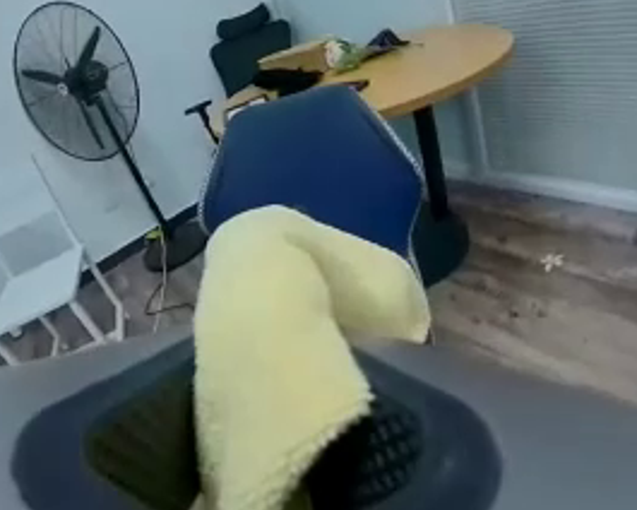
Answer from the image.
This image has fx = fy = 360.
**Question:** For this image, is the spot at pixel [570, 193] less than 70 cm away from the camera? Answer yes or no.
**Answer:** No.

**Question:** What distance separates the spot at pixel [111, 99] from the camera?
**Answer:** 139.5 cm.

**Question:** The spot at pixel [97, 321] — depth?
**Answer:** 163.6 cm.

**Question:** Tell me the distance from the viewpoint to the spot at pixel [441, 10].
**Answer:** 116.6 cm.

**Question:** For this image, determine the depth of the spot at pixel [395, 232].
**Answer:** 74.7 cm.

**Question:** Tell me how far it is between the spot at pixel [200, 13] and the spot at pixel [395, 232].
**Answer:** 182.9 cm.

